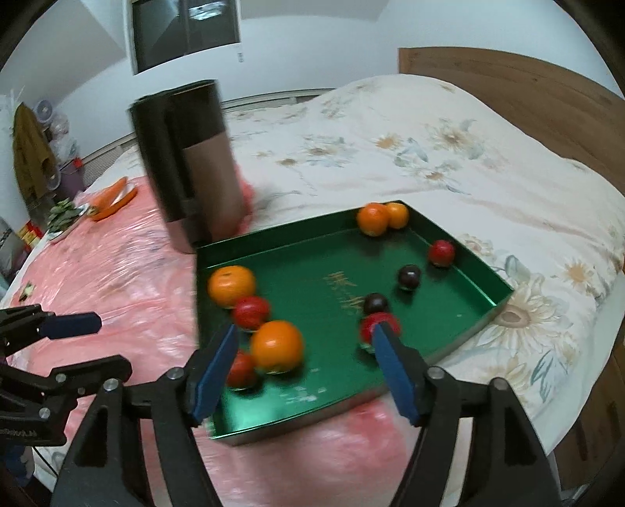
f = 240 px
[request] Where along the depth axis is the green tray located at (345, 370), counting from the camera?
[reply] The green tray located at (345, 370) is at a depth of 178mm.
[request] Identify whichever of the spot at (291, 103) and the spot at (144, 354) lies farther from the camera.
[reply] Out of the spot at (291, 103) and the spot at (144, 354), the one further from the camera is the spot at (291, 103).
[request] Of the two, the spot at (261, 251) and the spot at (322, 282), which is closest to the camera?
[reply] Looking at the spot at (261, 251) and the spot at (322, 282), what sits nearer the lens is the spot at (322, 282).
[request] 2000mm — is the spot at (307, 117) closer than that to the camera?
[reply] yes
